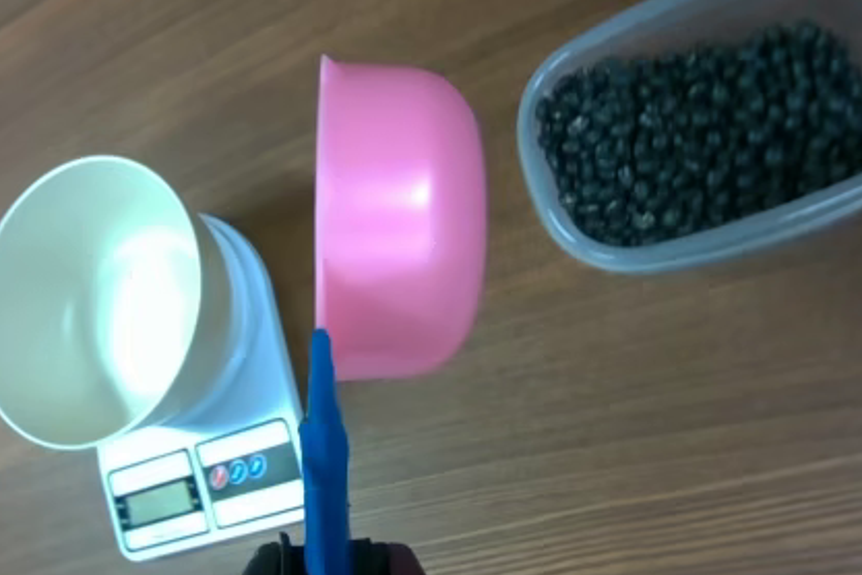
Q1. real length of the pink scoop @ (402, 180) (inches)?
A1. I'd say 2.5 in.

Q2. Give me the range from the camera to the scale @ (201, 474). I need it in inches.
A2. I'd say 16.7 in.

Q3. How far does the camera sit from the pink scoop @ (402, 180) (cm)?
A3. 12.3 cm.

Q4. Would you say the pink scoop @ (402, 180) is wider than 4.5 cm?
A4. no

